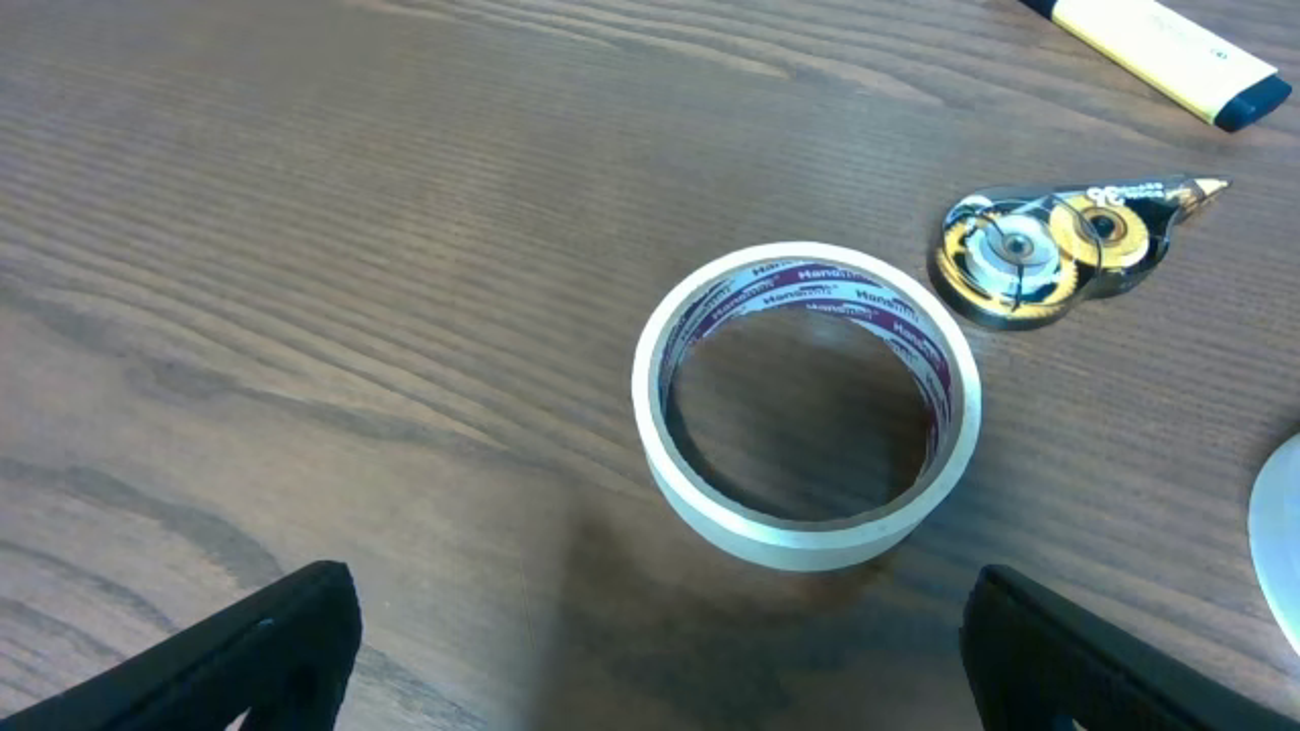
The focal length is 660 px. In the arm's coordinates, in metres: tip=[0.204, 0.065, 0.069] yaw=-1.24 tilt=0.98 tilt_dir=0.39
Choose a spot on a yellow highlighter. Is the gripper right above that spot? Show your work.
Yellow highlighter: at (1207, 74)
Where the gripper would land: (676, 660)
Gap right in the image: about 0.190 m
Gap up in the image: about 0.186 m
Image right, in the arm's axes = (cos(yaw), sin(yaw)) = (cos(-1.24), sin(-1.24)) = (0.325, -0.946)
Image up, in the arm's axes = (-sin(yaw), cos(yaw)) = (0.946, 0.325)
Move = gap right * image right + gap up * image up = 0.190 * (0.325, -0.946) + 0.186 * (0.946, 0.325) = (0.238, -0.119) m
Goal = tip + move = (0.204, 0.065) + (0.238, -0.119) = (0.442, -0.054) m
Distance to move = sqrt(0.238^2 + (-0.119)^2) = 0.266 m
Lined up (within 0.02 m)? 0.266 >= 0.02, so no
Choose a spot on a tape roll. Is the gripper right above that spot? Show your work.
Tape roll: at (823, 277)
Where the gripper would land: (676, 660)
Gap right in the image: about 0.046 m
Gap up in the image: about 0.103 m
Image right, in the arm's axes = (cos(yaw), sin(yaw)) = (cos(-1.24), sin(-1.24)) = (0.325, -0.946)
Image up, in the arm's axes = (-sin(yaw), cos(yaw)) = (0.946, 0.325)
Move = gap right * image right + gap up * image up = 0.046 * (0.325, -0.946) + 0.103 * (0.946, 0.325) = (0.112, -0.010) m
Goal = tip + move = (0.204, 0.065) + (0.112, -0.010) = (0.316, 0.055) m
Distance to move = sqrt(0.112^2 + (-0.010)^2) = 0.112 m
Lined up (within 0.02 m)? 0.112 >= 0.02, so no
